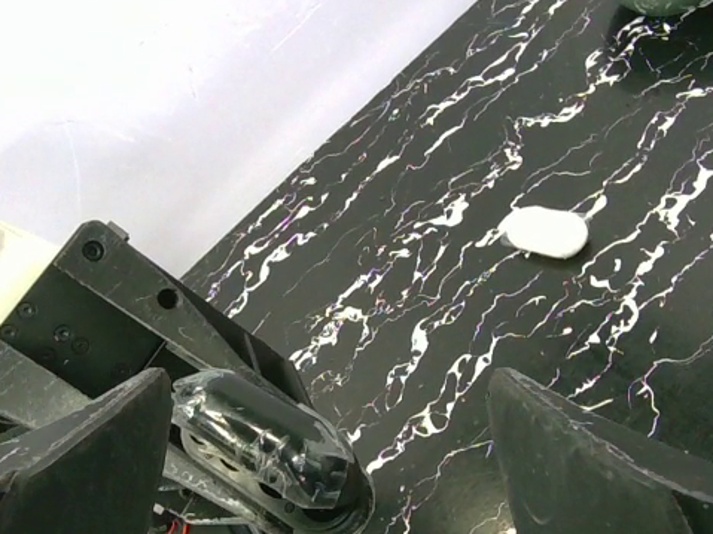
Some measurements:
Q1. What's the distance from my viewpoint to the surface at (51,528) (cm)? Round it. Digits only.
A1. 8

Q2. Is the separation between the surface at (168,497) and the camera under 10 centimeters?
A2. nope

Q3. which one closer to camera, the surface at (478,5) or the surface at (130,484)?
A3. surface at (130,484)

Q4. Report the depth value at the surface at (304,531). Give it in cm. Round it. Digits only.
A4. 15

